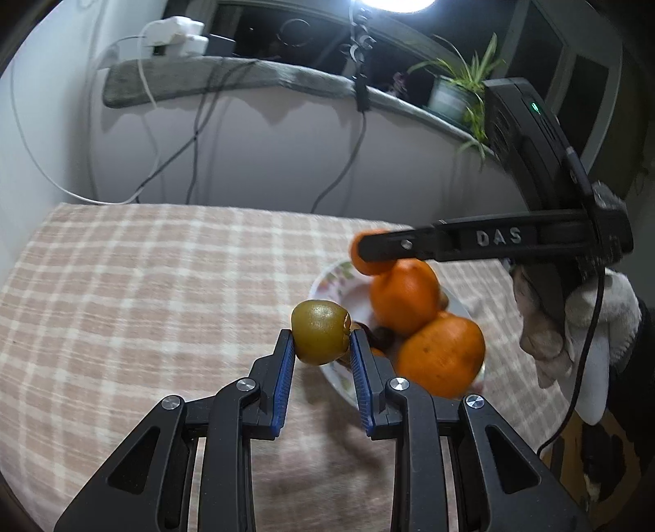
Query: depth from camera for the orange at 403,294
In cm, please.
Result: 19.5cm
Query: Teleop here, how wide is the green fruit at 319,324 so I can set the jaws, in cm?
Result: 2.7cm
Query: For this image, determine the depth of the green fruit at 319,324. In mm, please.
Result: 112mm
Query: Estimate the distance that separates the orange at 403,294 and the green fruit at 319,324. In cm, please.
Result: 10.6cm
